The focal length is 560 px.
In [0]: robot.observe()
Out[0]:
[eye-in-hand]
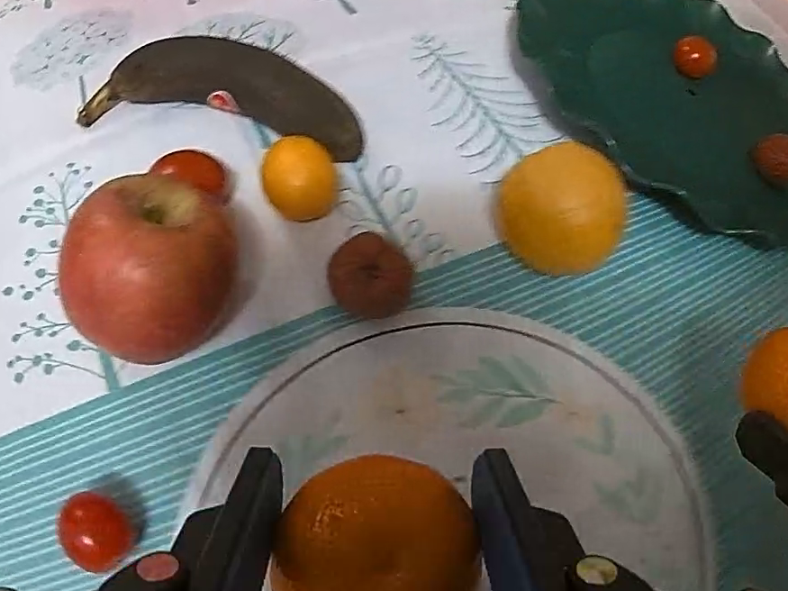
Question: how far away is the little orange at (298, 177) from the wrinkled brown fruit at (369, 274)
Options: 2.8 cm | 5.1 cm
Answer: 5.1 cm

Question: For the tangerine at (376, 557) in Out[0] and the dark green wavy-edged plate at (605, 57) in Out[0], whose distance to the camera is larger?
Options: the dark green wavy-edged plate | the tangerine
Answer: the dark green wavy-edged plate

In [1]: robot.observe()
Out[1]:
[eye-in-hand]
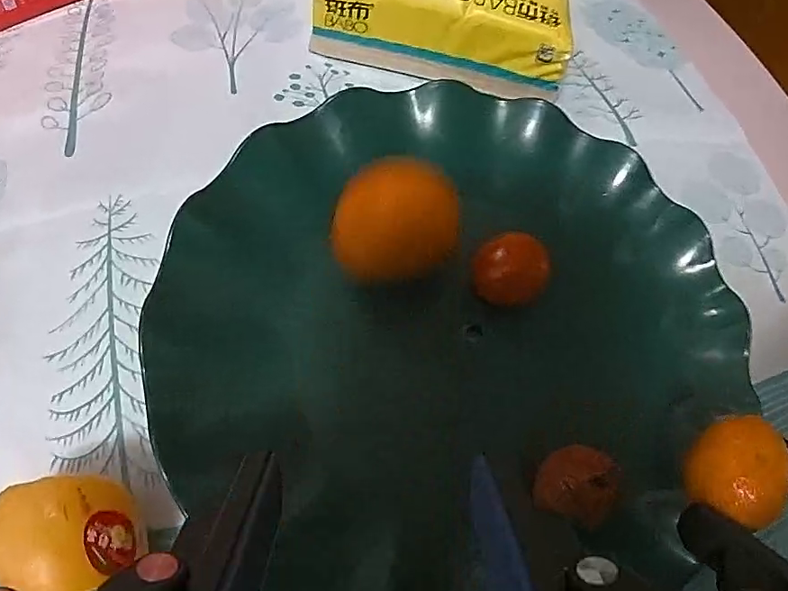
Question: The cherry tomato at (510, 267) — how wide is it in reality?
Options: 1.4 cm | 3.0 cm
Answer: 3.0 cm

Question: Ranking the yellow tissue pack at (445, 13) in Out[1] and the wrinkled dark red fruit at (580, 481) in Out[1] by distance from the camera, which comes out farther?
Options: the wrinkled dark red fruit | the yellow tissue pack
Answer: the yellow tissue pack

